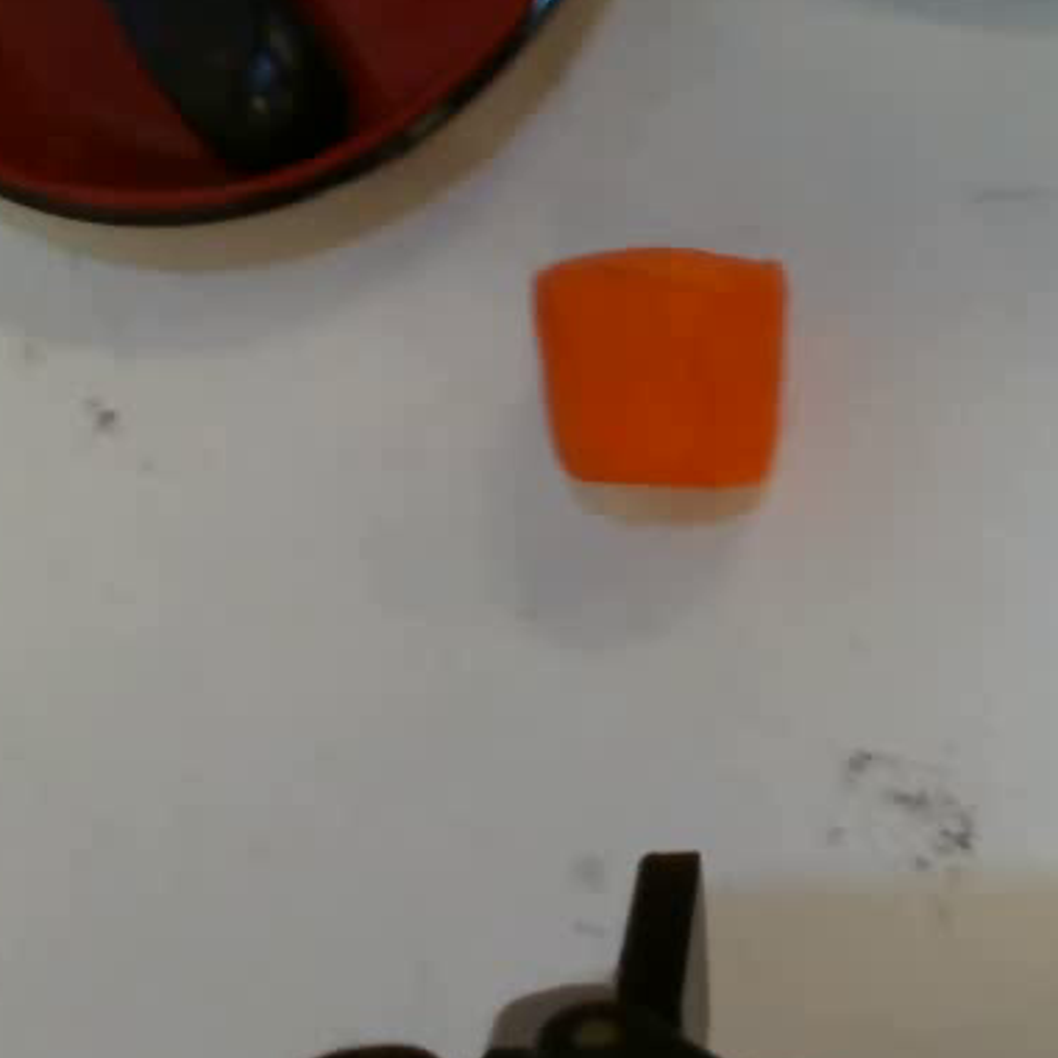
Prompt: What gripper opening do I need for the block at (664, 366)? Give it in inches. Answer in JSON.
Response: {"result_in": 2.1}

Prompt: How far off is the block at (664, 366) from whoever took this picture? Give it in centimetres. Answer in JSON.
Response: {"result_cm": 36.5}

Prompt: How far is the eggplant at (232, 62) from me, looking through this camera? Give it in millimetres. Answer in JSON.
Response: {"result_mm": 400}

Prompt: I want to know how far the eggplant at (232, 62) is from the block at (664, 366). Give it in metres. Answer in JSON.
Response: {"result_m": 0.133}

